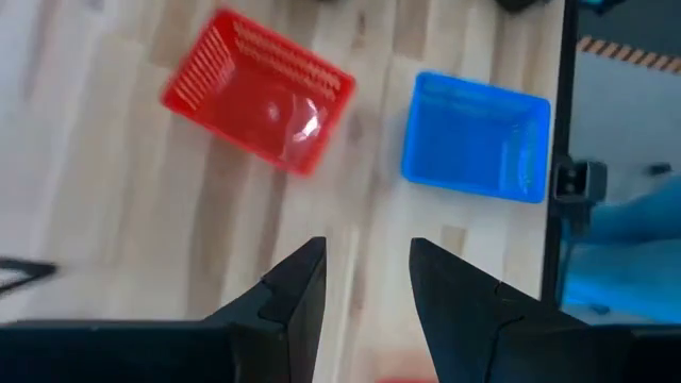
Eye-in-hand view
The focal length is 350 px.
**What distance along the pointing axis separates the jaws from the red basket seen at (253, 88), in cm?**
30.4 centimeters

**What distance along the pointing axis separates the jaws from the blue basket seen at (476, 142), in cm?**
32.0 centimeters

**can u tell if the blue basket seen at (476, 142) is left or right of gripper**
Right

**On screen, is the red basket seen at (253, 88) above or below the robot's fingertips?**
Above

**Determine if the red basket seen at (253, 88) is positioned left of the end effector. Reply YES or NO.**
YES

